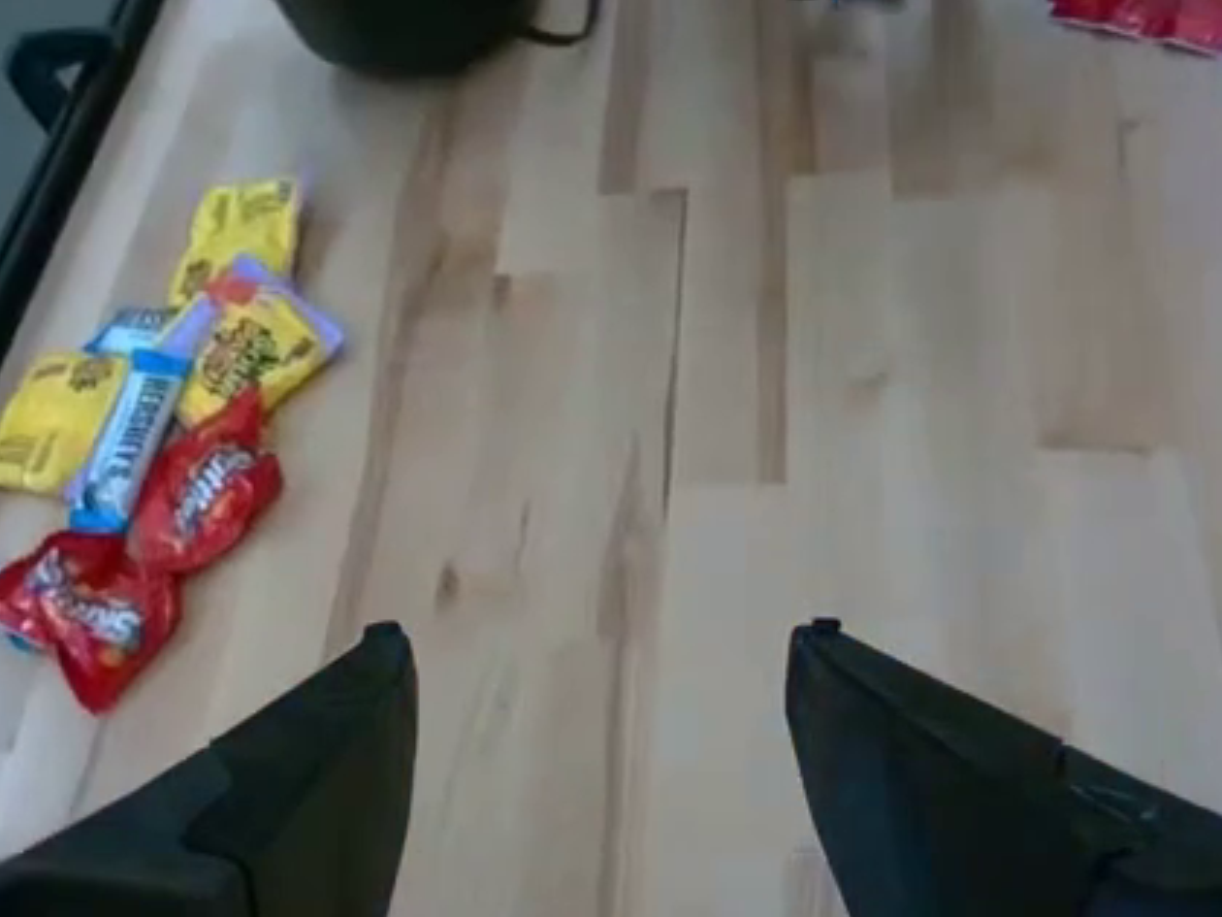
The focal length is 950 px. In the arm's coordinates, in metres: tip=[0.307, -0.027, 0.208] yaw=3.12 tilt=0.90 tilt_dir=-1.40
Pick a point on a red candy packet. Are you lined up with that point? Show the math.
Red candy packet: at (77, 595)
Spot straight below the gripper: (721, 906)
Offset right in the image ≈ -0.250 m
Offset up in the image ≈ 0.124 m
Image right, in the arm's axes = (cos(yaw), sin(yaw)) = (cos(3.12), sin(3.12)) = (-1.000, 0.022)
Image up, in the arm's axes = (-sin(yaw), cos(yaw)) = (-0.022, -1.000)
Move = offset right · image right + offset up · image up = -0.250 · (-1.000, 0.022) + 0.124 · (-0.022, -1.000) = (0.247, -0.130) m
Goal = tip + move = (0.307, -0.027) + (0.247, -0.130) = (0.554, -0.157) m
Distance to move = √(0.247² + (-0.130)²) = 0.279 m
Lined up (within 0.02 m)? 0.279 ≥ 0.02, so no
